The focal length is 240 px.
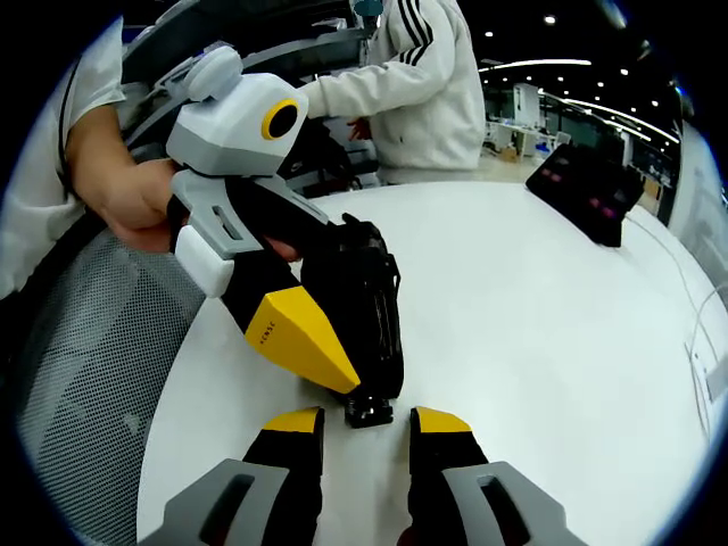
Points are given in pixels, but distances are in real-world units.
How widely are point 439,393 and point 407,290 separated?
0.095 meters

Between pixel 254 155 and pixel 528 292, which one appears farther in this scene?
pixel 528 292

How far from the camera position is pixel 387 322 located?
0.372ft

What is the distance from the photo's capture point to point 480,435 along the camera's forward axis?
11.0 cm

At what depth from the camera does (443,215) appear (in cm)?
30.2

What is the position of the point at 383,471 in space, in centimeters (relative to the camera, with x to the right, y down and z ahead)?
(0.9, 10.0, 10.5)

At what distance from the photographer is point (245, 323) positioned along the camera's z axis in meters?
0.087

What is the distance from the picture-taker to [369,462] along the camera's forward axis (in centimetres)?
10.9

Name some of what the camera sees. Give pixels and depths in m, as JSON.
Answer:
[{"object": "black tape measure", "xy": [366, 300], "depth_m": 0.111}]

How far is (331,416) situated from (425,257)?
171 mm

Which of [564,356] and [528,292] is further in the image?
[528,292]

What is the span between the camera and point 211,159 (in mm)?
83

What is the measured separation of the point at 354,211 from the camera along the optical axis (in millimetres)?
357

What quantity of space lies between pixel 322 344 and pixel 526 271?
214mm

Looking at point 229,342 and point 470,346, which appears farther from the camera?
point 229,342

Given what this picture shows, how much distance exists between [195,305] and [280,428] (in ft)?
0.790

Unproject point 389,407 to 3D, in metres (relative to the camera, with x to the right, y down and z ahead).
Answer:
(0.012, 0.067, 0.124)

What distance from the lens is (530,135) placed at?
8.532ft
